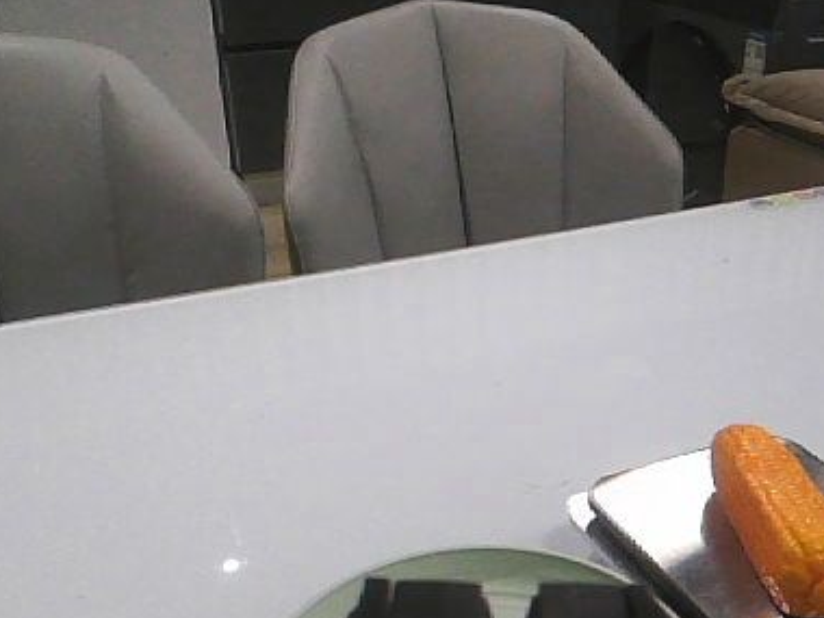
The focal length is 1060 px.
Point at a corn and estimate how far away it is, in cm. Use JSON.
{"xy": [799, 541], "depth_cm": 46.2}
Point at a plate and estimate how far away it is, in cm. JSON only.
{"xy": [510, 577], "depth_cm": 53.1}
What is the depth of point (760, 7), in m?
2.023
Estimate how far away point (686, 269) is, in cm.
93.9
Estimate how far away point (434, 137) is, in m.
1.255
